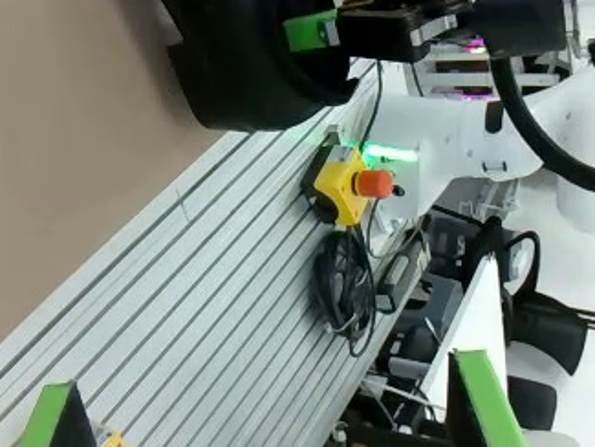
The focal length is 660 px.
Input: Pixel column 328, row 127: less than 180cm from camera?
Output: Yes.
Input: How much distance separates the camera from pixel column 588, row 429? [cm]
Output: 267.9cm or so.
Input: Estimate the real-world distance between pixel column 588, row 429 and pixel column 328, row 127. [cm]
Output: Roughly 241.8cm.
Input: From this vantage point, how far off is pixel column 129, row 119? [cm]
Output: Estimated at 40.6cm.
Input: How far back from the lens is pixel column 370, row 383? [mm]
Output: The depth is 1092mm.
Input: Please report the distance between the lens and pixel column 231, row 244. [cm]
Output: 74.5cm from the camera.
